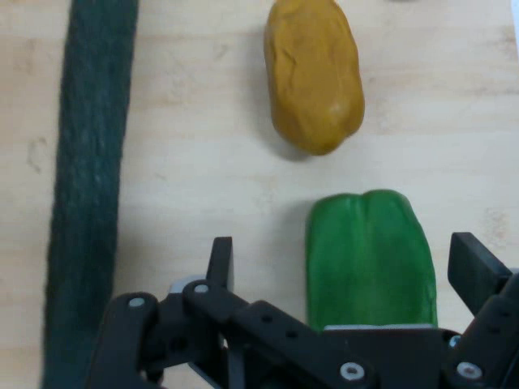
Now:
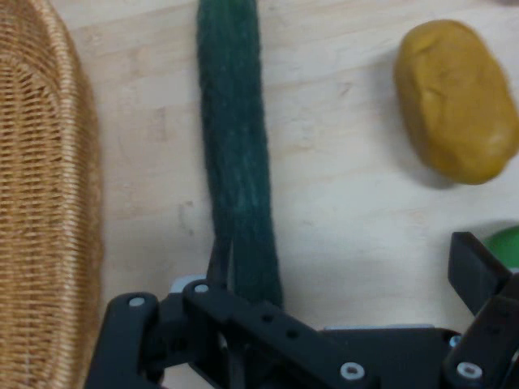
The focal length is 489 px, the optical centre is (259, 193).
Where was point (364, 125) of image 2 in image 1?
[234, 89]
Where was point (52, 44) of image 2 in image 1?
out of view
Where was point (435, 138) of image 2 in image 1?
[281, 101]
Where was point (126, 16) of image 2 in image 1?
out of view
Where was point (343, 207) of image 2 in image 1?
[199, 165]
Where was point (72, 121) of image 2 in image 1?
out of view
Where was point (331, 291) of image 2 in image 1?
[171, 245]
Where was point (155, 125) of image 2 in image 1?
[22, 55]
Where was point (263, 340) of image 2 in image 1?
on the gripper
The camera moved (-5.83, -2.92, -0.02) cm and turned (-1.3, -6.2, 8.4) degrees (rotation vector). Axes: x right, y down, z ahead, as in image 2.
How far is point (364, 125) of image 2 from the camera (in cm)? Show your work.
In image 1: (234, 89)
Lens distortion: small
Without the rotation = (234, 89) rotated by (1.3, 6.2, -8.4) degrees = (271, 78)
Shift in x = 271 − 364 = -93 px
Pixels from centre = 271 − 259 = 12 px
Depth = (focal length × move right − pixels from centre × move ahead) / shift = (489 × (-5.83) − 12 × (-0.02)) / (-93) = (-2850.87 − (-0.24)) / (-93) = -2850.63 / (-93) = 30.7 cm
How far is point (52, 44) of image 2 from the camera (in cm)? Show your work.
In image 1: out of view, so can't triangulate
Depth by eye ≈ 26.4 cm
